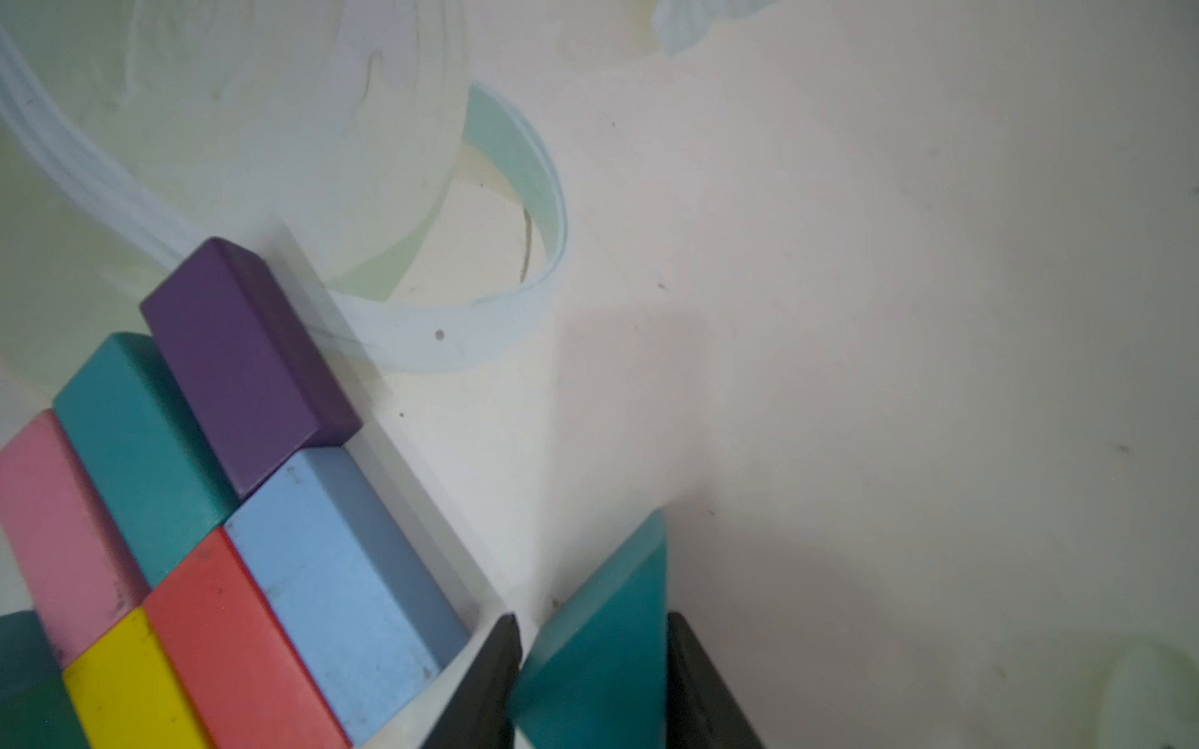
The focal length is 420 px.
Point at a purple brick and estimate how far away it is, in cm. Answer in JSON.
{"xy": [268, 401], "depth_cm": 10.5}
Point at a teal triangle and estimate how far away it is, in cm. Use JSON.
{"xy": [589, 693], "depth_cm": 7.7}
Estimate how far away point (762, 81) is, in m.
0.105
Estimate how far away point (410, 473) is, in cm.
11.4
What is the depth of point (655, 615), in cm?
7.8
